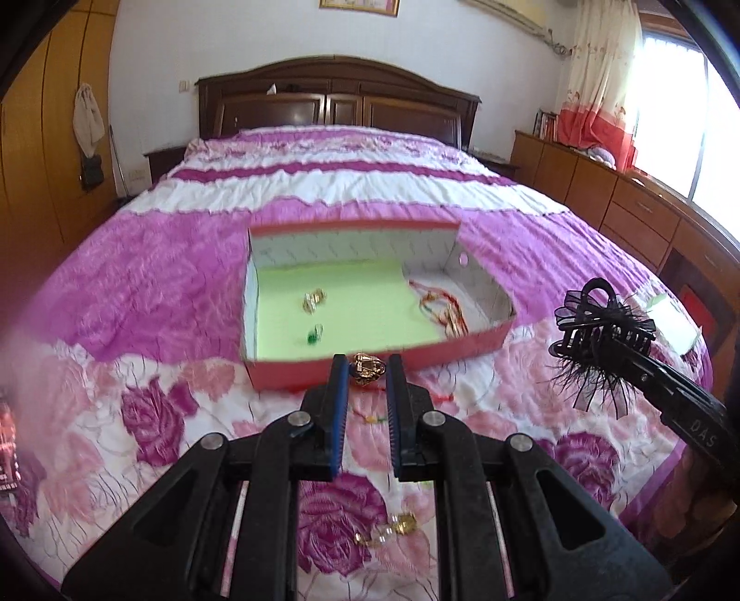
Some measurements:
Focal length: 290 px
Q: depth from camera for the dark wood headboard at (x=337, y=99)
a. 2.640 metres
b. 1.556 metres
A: b.
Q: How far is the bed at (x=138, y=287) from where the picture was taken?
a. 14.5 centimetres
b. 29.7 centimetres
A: b.
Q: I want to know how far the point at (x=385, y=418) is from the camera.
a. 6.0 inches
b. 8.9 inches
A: b.
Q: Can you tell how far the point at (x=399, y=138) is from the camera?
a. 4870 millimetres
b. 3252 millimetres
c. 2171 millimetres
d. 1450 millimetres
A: d.
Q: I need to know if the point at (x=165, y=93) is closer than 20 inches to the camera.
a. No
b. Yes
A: a.
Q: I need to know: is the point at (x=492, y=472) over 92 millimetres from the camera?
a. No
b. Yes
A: a.
